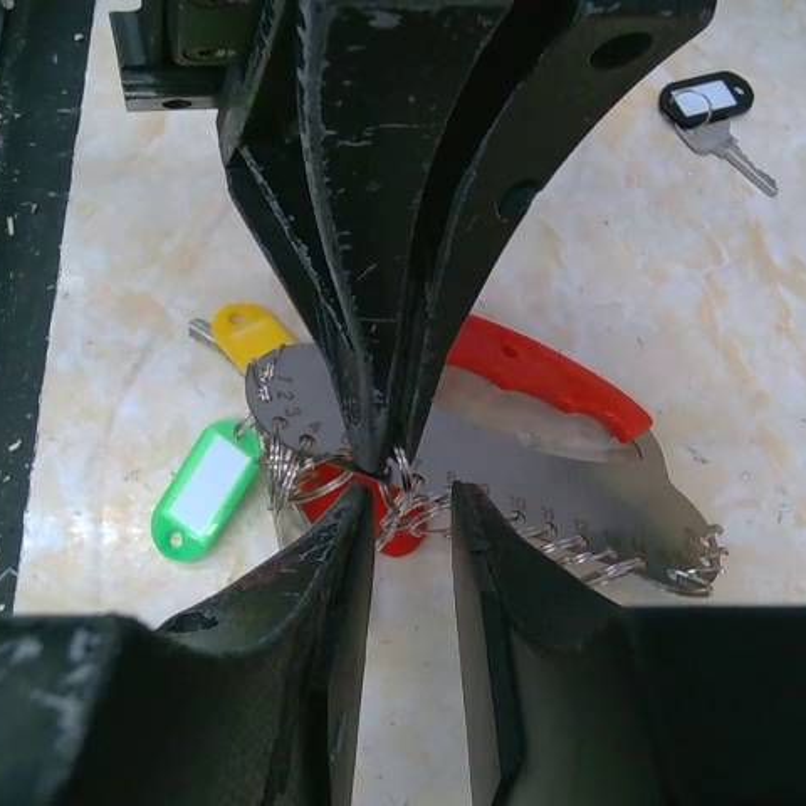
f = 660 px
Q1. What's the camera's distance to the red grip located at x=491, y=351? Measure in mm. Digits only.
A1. 229

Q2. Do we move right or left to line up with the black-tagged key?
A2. right

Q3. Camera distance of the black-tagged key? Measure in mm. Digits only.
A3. 284

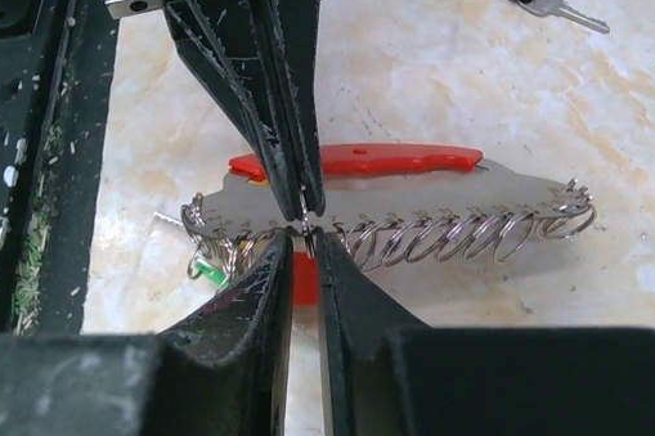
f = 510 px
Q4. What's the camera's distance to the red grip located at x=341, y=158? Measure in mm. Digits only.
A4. 233

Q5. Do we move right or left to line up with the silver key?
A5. right

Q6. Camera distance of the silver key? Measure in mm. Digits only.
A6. 295

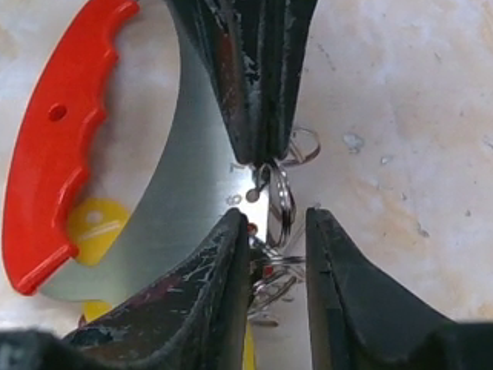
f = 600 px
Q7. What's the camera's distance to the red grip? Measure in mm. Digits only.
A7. 201

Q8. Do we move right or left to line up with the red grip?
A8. left

